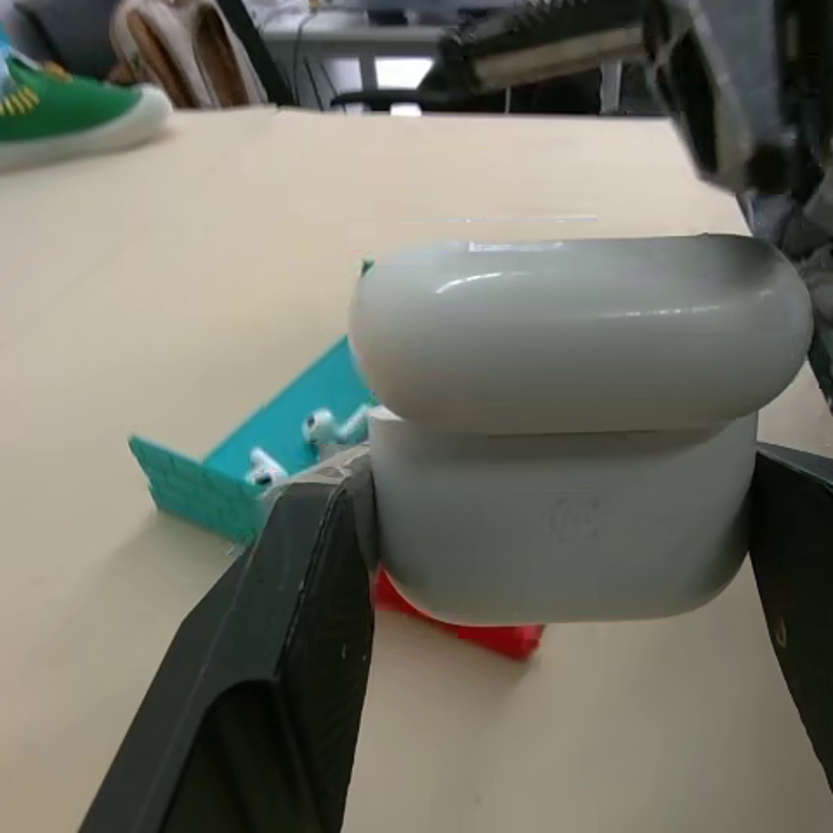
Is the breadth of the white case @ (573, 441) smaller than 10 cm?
Yes
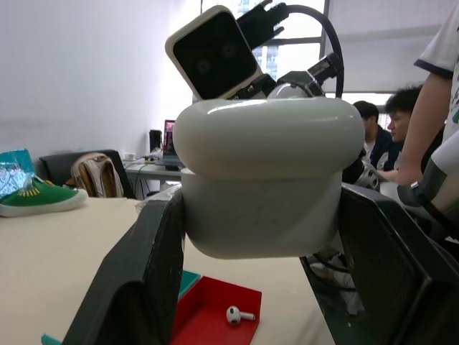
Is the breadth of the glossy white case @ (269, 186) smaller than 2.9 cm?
No
